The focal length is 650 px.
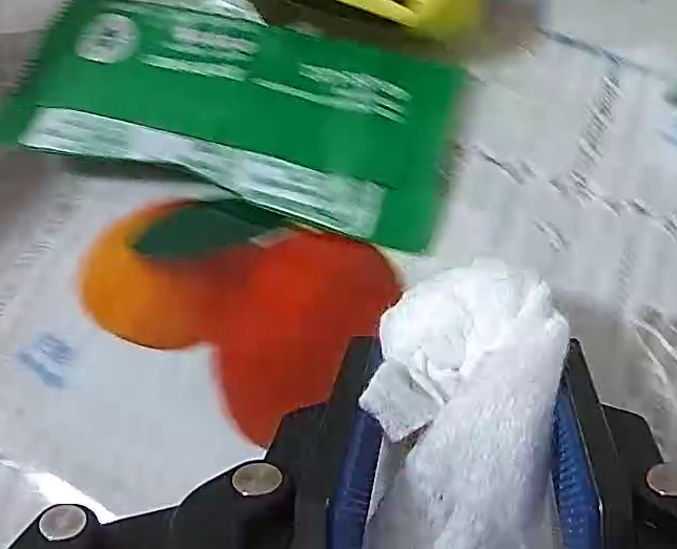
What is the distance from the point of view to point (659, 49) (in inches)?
6.10

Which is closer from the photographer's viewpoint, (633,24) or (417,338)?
(417,338)

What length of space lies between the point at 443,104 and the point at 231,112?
55 millimetres

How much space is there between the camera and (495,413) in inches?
3.89

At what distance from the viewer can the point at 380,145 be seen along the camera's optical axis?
158 mm

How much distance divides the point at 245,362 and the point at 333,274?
0.093ft

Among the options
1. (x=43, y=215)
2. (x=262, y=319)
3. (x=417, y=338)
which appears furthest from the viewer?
(x=43, y=215)

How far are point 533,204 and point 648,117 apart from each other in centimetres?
4.4

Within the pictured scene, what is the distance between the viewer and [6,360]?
0.150 meters

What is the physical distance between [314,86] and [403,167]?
33mm

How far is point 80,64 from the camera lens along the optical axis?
0.169m

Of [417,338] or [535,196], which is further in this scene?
[535,196]

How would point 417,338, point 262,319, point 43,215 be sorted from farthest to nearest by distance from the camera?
point 43,215 → point 262,319 → point 417,338

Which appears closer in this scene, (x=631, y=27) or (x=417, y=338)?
(x=417, y=338)

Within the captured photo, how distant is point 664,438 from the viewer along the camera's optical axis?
0.386 feet

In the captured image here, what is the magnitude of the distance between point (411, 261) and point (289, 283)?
0.028m

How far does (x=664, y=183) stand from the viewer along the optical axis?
0.144 meters

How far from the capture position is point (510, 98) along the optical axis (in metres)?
0.163

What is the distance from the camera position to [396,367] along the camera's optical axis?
0.112 m

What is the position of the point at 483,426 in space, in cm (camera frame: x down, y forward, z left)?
(2.4, 9.9, -2.2)

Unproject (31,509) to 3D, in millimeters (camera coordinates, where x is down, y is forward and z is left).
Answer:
(55, 132, 73)

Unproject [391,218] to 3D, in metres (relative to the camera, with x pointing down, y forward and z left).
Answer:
(-0.013, 0.151, -0.012)
